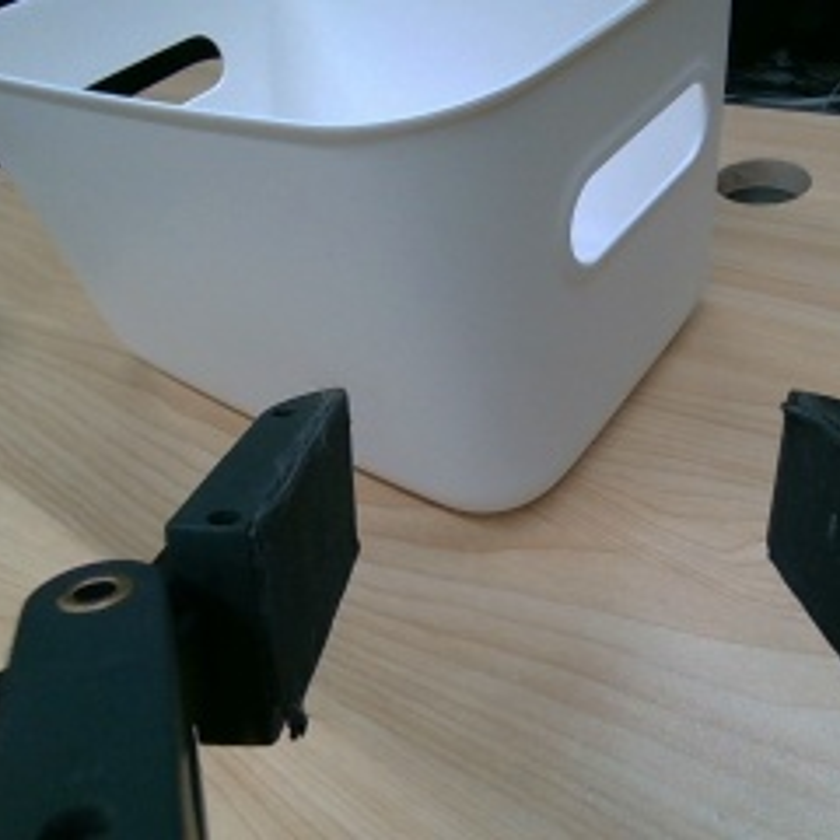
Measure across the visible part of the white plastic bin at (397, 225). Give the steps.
Physical size ~ 25.3 cm
Edge pixels: (64, 255), (705, 255)
Size in pixels = 705 - 64 = 641 px
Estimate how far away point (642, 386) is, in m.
0.306
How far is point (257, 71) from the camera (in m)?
0.389
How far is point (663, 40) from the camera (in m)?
0.205
